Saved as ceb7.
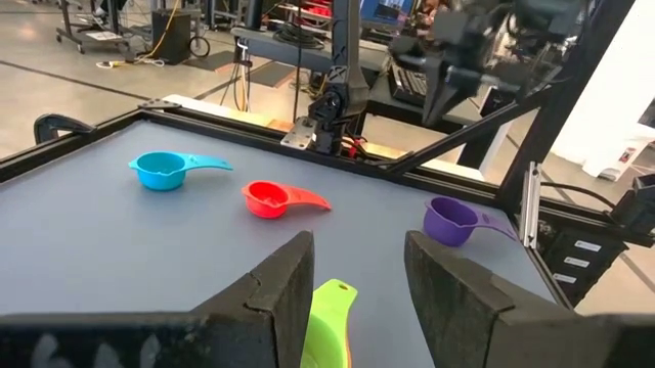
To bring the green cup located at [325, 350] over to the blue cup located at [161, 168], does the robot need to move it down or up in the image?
up
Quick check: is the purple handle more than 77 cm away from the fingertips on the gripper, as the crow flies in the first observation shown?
No
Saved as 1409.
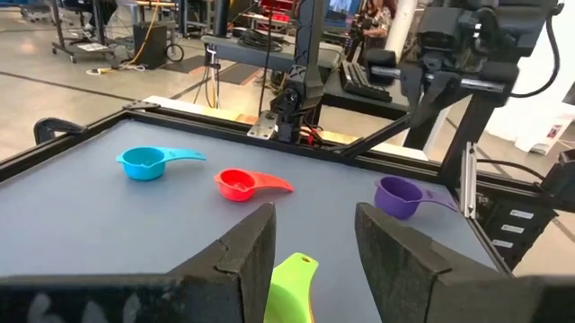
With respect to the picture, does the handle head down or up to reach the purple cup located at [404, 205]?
down
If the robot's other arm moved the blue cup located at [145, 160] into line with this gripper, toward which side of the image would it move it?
right
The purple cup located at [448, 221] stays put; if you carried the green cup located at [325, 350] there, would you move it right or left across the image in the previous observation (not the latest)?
right
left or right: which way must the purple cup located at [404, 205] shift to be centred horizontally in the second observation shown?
left
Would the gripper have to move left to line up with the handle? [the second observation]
Yes
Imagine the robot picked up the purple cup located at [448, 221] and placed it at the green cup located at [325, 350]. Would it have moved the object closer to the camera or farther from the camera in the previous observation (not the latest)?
closer
